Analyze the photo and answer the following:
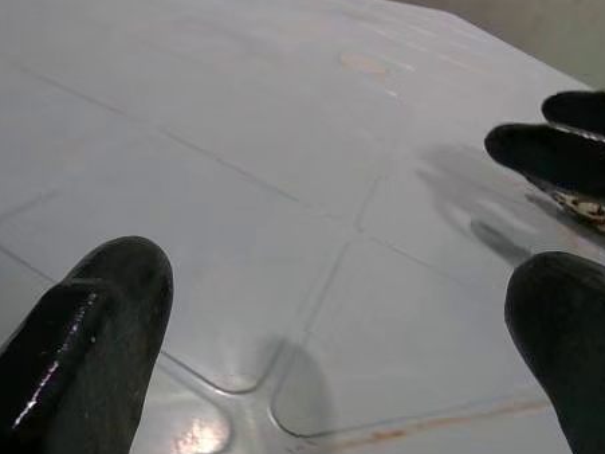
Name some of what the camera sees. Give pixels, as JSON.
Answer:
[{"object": "key", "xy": [592, 210]}]

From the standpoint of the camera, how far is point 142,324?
3.34 inches

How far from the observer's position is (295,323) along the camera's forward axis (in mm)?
178

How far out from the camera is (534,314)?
9.4 cm

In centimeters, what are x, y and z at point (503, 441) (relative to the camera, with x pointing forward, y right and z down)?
(15.8, 5.8, 6.2)

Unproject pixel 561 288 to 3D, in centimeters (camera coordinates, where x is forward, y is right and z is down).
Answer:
(8.8, 4.2, 1.0)

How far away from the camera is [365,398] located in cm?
15.8

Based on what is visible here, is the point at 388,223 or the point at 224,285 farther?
the point at 388,223

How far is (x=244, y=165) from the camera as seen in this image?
0.265 meters

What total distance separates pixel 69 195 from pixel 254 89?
18.2 centimetres

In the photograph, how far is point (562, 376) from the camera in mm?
84

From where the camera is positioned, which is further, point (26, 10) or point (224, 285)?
point (26, 10)

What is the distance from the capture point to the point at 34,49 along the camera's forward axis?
32.8cm

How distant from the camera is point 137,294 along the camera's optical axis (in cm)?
8.3

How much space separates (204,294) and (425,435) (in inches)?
3.15

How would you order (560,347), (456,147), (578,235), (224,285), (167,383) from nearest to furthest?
(560,347), (167,383), (224,285), (578,235), (456,147)

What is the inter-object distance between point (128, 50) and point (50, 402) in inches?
13.80

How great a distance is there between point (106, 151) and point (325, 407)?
6.17 inches
